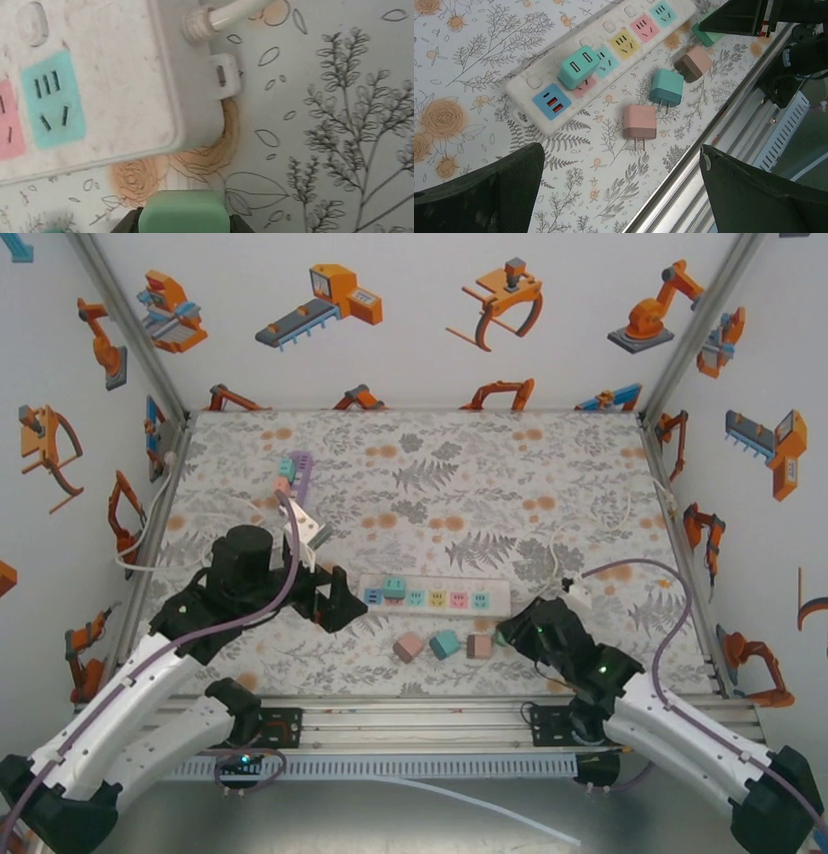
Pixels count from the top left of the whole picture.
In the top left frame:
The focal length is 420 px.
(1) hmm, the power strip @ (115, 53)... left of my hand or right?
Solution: The power strip @ (115, 53)? left.
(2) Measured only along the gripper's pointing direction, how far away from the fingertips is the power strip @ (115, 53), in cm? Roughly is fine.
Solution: About 4 cm, forward only.
